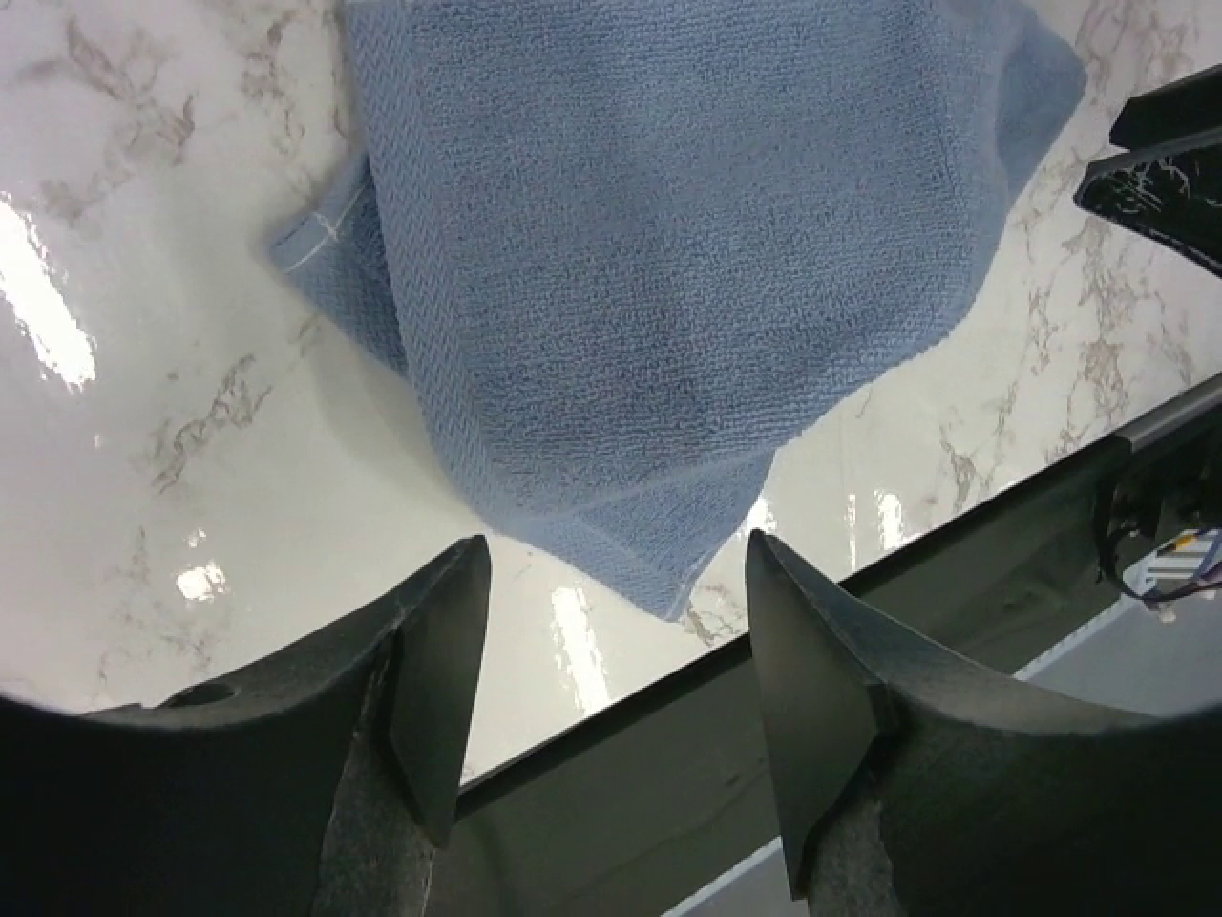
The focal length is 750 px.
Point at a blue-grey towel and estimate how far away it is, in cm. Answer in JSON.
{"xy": [634, 230], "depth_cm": 17.7}
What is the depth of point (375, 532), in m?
0.214
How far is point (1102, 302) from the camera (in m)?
0.346
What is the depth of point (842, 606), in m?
0.105
